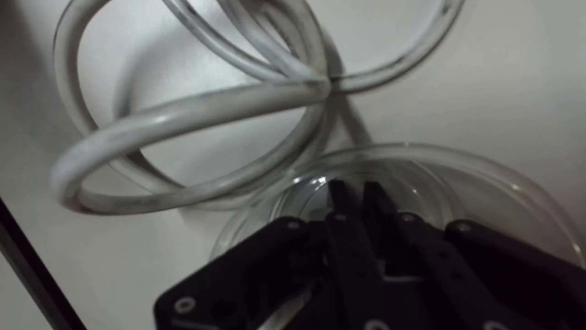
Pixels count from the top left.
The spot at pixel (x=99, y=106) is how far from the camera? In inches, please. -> Estimated at 6.9 in.
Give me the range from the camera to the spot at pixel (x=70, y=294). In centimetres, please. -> It's roughly 19.9 cm from the lens.
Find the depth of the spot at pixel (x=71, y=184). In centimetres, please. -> It's 8.9 cm away.
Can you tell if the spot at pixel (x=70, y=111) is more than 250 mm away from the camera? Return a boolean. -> false
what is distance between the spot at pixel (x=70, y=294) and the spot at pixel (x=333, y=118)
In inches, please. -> Estimated: 7.3 in.
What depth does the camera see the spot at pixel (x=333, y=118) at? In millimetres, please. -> About 169 mm from the camera.
